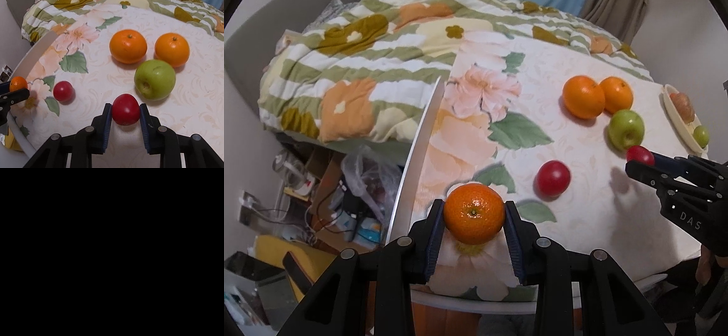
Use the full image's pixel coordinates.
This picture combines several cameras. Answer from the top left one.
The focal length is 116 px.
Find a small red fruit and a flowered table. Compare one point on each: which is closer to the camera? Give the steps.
Small red fruit: at (126, 112), depth ≈ 10.7 cm
Flowered table: at (200, 93), depth ≈ 15.9 cm
Compare the depths: 10.7 < 15.9
Closer to the camera: small red fruit
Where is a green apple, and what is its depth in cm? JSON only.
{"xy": [155, 79], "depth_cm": 12.6}
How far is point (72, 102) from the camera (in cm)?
16.0
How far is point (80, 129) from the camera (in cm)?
14.1
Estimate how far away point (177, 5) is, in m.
0.683
